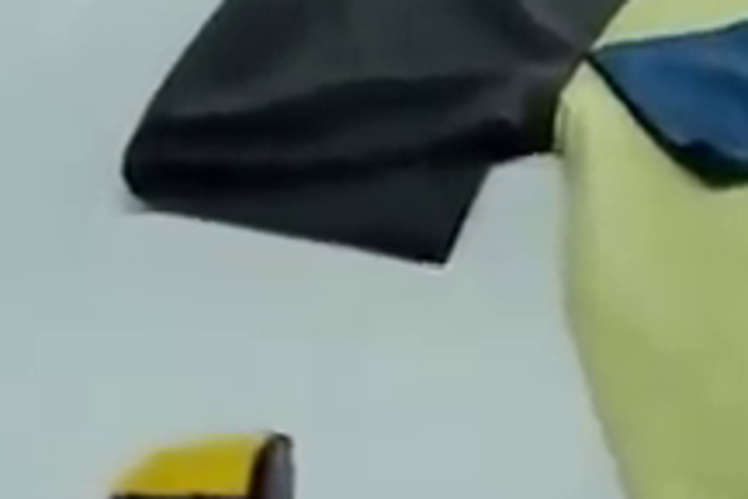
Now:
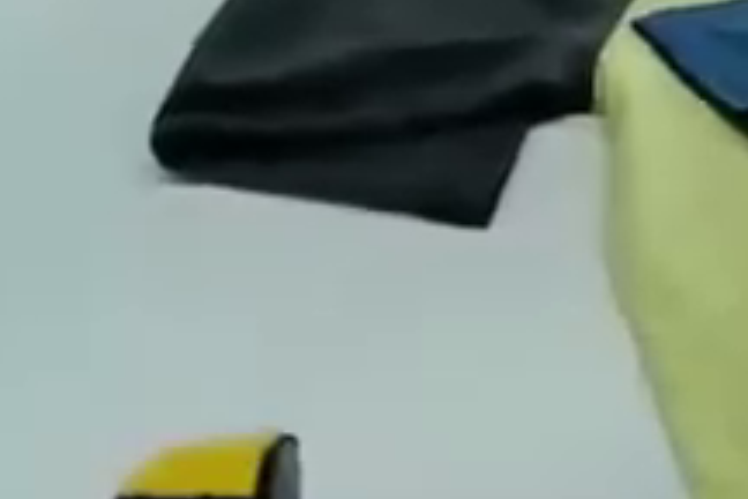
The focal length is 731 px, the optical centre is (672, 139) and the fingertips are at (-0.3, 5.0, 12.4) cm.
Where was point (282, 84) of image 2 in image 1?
[249, 118]
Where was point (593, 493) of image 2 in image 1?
out of view
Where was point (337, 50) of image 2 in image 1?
[304, 84]
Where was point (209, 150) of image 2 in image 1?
[177, 181]
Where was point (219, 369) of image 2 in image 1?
[186, 392]
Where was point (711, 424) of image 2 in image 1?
[662, 463]
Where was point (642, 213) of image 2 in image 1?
[597, 251]
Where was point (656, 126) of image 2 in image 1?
[611, 163]
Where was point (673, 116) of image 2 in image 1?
[627, 152]
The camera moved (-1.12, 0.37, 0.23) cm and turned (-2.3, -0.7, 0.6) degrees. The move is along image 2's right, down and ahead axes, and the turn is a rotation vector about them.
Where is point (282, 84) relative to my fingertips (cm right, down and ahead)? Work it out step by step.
Same point in image 1: (249, 118)
Lens distortion: too large to triangulate
Estimated depth ≈ 23.2 cm
Right of the camera ≈ -13.8 cm
Down from the camera ≈ -1.9 cm
Offset = (right, down, depth) - fingertips = (-13.8, -1.9, 23.2) - (-0.3, 5.0, 12.4) = (-13.5, -6.9, 10.8) cm
If I closed now, would that point be between the fingertips? no
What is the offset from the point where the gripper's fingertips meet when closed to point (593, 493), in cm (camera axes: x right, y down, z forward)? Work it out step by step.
Same point in image 1: out of view, so can't triangulate
Estimated depth ≈ 17.0 cm
Right of the camera ≈ -2.0 cm
Down from the camera ≈ 9.0 cm
Offset = (right, down, depth) - fingertips = (-2.0, 9.0, 17.0) - (-0.3, 5.0, 12.4) = (-1.7, 4.0, 4.6) cm
If I closed now, would that point be between the fingertips? no
